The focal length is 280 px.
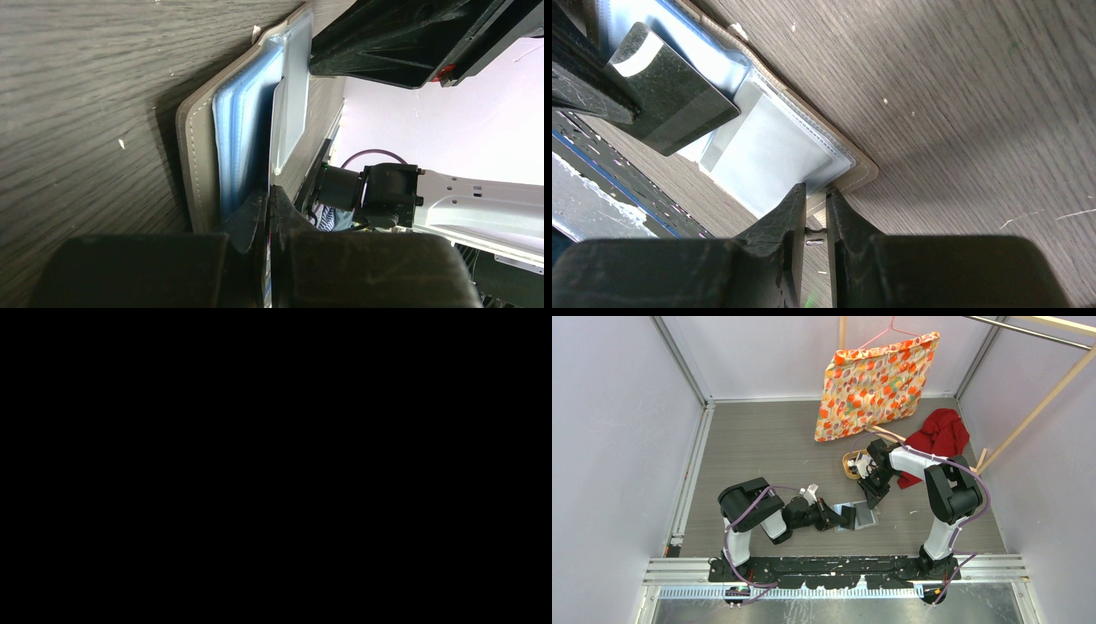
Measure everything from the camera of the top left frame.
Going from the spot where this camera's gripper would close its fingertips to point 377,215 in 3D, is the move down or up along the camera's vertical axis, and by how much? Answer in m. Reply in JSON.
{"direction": "down", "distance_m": 0.062}

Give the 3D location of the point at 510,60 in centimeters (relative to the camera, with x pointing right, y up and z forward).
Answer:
(45.7, 18.2, 52.4)

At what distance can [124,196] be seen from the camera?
0.242 ft

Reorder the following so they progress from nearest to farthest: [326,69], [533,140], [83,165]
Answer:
[83,165] < [326,69] < [533,140]

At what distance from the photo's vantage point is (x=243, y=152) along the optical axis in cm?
11.3

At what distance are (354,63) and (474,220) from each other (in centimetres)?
27.7

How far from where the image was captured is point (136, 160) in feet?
0.245

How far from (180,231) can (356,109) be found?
633mm

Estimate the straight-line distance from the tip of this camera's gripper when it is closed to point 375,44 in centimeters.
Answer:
11.2

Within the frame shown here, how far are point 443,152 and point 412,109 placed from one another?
132mm

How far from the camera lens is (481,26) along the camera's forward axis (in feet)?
0.464

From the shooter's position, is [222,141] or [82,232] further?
[222,141]

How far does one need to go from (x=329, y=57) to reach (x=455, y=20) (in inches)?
2.81

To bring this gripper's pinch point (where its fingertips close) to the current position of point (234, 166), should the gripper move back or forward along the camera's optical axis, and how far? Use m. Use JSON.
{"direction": "back", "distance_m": 0.040}

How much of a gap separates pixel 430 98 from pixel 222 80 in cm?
63.6

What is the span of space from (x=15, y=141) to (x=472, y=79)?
2.306 feet

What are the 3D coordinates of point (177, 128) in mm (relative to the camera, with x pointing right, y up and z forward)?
(-28, 8, 83)

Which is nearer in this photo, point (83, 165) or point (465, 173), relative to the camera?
point (83, 165)

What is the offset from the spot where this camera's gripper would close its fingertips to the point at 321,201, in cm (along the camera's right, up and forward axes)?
(7.7, -5.2, 27.0)

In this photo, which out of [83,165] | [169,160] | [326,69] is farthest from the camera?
[326,69]

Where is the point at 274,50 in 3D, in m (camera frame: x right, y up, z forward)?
(0.001, 0.048, 0.125)

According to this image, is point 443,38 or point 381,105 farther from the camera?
point 381,105

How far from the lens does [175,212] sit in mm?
99

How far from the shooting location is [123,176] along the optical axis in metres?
0.072

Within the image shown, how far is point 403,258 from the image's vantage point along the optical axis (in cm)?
3.2

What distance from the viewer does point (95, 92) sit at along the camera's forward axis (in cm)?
5.9

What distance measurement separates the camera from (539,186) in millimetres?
325
